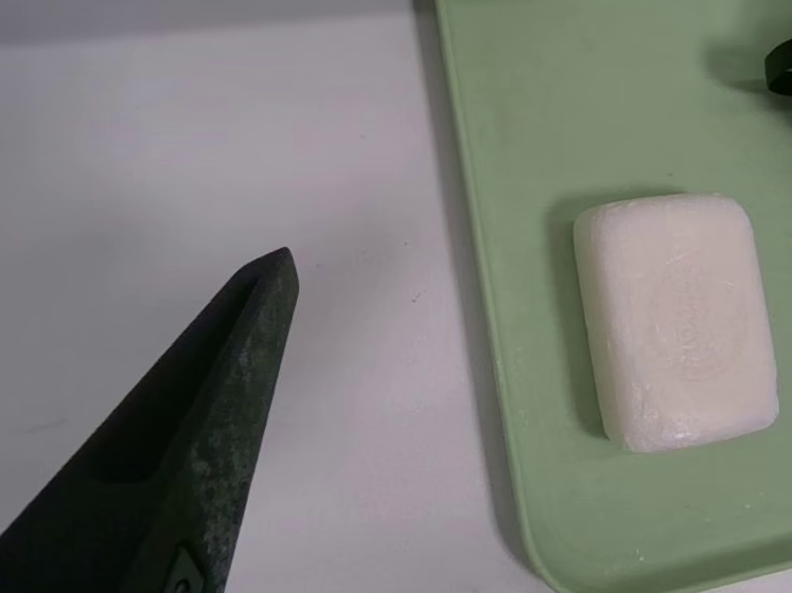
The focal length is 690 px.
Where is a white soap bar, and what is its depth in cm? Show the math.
Location: (675, 318)
Edge pixels: (656, 196), (697, 444)
Apparent size = sqrt((697 - 656)**2 + (444 - 196)**2) = 251 px
True size ~ 8.5 cm
Distance = focal length * true size / apparent size = 690 * 8.5 / 251 = 23.4 cm
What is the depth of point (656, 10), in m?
0.272
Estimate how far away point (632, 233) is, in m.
0.231
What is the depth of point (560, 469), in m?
0.246
